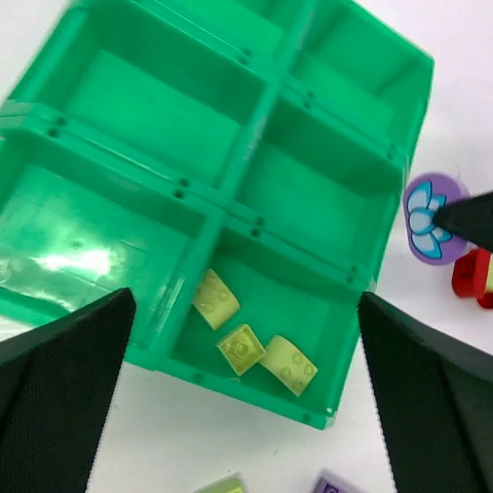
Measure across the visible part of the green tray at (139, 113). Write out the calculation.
True size ~ 34.0 cm
Edges: (5, 100), (390, 233)
Size in pixels = sqrt((390 - 5)**2 + (233 - 100)**2) = 407 px
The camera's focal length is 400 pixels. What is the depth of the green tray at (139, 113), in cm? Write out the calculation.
Distance = focal length * true size / size in pixels = 400 * 34.0 / 407 = 33.4 cm
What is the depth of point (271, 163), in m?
0.401
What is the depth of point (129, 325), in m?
0.151
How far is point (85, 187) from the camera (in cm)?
32.7
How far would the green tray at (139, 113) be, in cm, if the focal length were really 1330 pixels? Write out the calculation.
Distance = focal length * true size / size in pixels = 1330 * 34.0 / 407 = 111.1 cm
